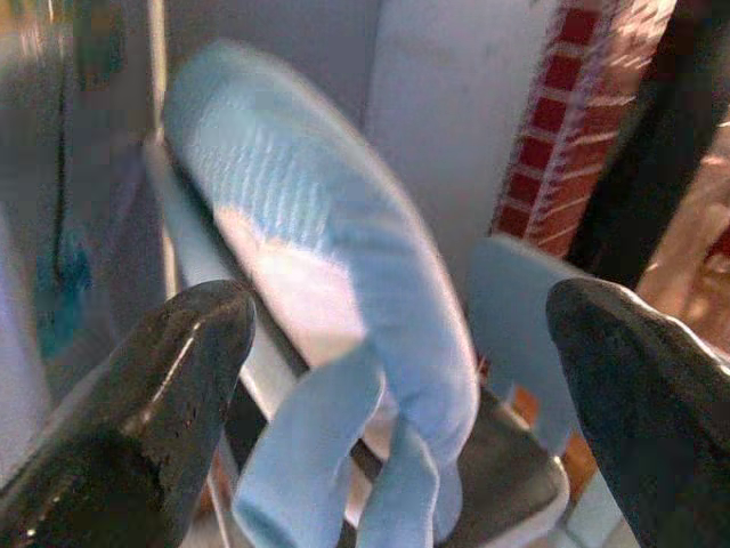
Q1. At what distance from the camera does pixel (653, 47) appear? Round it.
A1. Approximately 0.60 m.

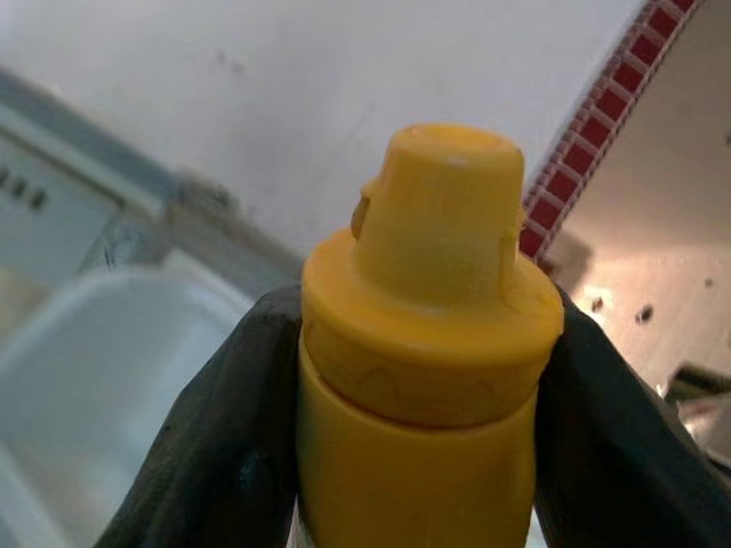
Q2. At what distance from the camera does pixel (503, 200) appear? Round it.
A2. Approximately 0.06 m.

